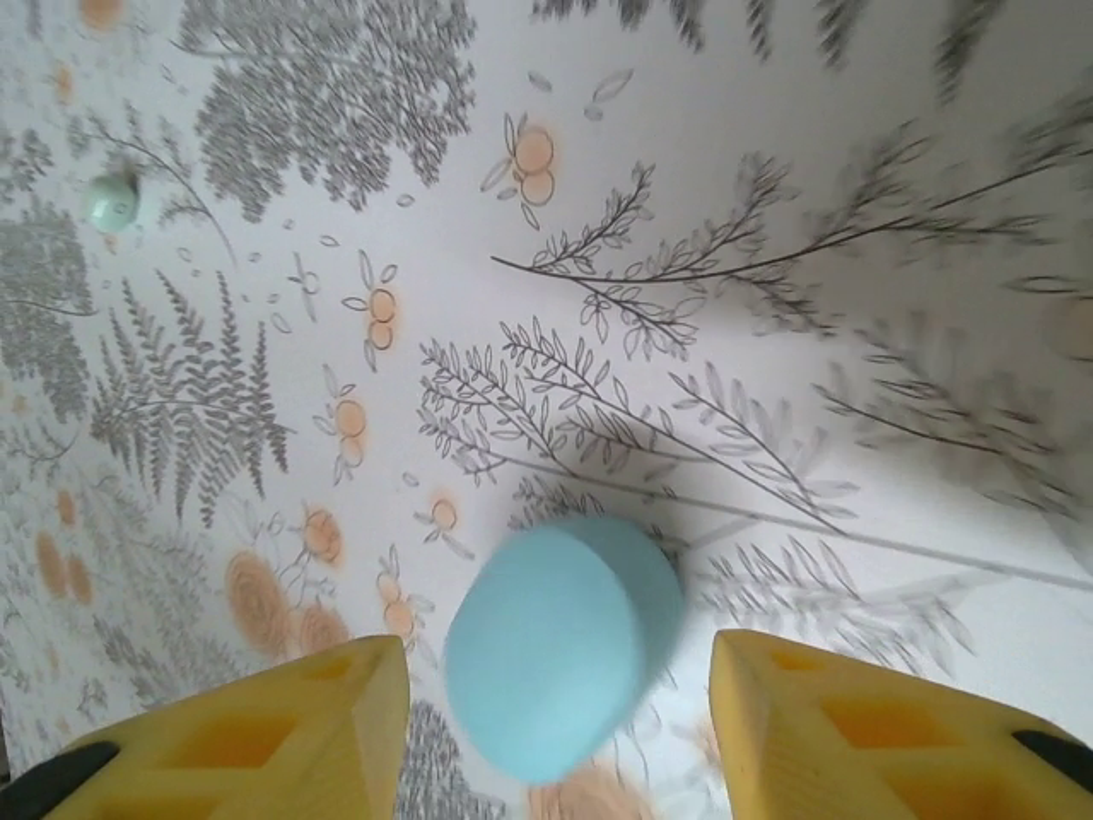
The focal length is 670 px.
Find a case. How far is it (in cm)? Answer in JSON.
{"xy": [561, 639], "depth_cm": 12.6}
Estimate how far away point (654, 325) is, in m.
0.136
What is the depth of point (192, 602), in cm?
27.7
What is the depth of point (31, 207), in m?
0.310
